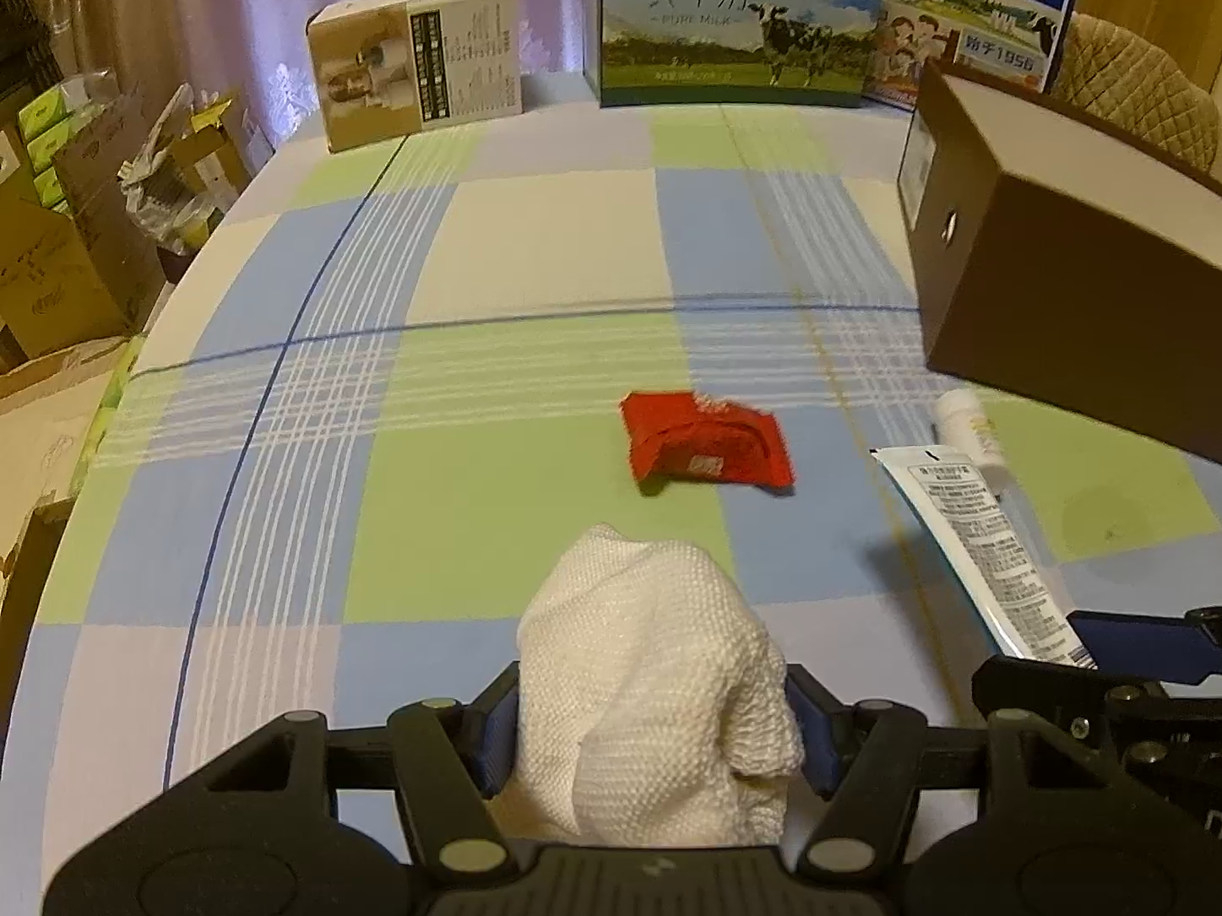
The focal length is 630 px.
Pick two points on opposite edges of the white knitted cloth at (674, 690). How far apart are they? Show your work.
Real size ≈ 5.4 cm
Edge pixels: (520, 681), (785, 698)
Apparent size = √((785 − 520)² + (698 − 681)²) = 266 px
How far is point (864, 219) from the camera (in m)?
0.39
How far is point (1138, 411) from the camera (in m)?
0.28
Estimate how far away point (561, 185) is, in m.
0.39
